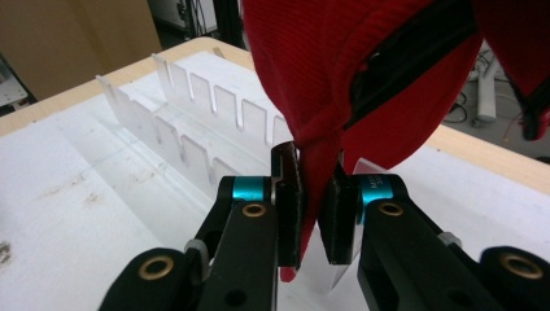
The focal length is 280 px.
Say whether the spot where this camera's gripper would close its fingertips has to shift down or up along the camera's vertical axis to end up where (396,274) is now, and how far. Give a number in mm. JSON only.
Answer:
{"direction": "down", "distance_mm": 17}

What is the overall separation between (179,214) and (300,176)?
0.18 m

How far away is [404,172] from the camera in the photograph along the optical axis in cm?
26.9

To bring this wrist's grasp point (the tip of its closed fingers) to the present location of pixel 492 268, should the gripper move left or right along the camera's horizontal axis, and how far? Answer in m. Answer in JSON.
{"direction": "right", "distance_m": 0.033}

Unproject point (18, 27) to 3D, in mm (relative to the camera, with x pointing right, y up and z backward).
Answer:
(-1143, 569, -1254)

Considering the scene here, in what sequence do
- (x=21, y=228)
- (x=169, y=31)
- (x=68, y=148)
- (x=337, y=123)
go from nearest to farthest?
(x=337, y=123)
(x=21, y=228)
(x=68, y=148)
(x=169, y=31)

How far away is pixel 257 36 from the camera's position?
7.6 centimetres

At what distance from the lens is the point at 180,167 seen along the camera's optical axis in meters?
0.26

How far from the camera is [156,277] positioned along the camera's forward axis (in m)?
0.05

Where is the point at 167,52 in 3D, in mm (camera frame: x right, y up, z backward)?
(-196, 188, -514)

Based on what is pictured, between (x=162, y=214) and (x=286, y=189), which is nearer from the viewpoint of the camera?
(x=286, y=189)

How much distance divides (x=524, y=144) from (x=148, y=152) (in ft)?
4.93

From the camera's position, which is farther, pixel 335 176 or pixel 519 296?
pixel 335 176

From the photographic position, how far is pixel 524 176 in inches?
11.18

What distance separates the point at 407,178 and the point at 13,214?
0.36 meters

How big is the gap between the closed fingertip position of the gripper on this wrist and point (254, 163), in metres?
0.17

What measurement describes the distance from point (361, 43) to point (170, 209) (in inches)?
8.98

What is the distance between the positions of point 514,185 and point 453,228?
0.09 m

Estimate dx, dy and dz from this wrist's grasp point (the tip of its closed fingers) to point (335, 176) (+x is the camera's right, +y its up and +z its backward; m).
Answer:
(0.010, 0.000, 0.025)

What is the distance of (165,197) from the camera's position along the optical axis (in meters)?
0.26

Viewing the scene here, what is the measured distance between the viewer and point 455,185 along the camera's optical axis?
0.26 meters

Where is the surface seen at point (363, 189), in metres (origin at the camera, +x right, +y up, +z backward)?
(0.026, -0.010, -0.084)

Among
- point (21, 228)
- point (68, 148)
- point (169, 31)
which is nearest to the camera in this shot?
point (21, 228)

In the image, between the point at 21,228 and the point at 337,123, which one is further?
the point at 21,228

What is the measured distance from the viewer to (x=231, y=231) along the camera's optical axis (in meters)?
0.06

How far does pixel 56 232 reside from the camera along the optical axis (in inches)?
9.23

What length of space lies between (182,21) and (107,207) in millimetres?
1932
